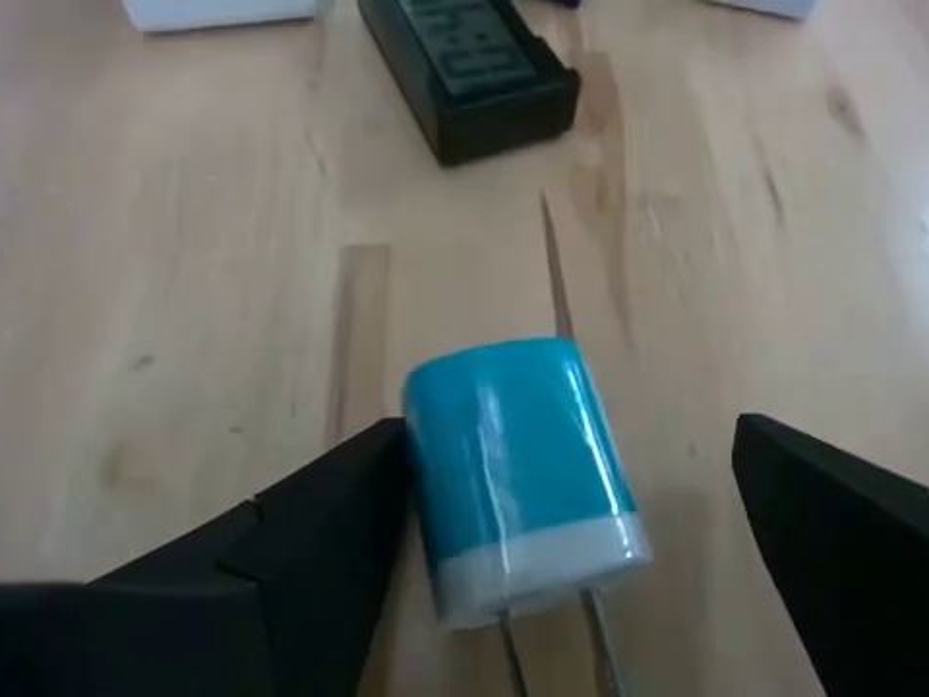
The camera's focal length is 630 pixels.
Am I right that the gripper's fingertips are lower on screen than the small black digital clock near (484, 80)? Yes
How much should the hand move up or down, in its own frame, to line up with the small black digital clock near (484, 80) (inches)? Up by 2.4 in
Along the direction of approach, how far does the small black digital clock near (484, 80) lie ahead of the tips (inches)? Approximately 2.2 in
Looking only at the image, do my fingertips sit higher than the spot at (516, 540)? Yes
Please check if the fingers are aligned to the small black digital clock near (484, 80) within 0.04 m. No
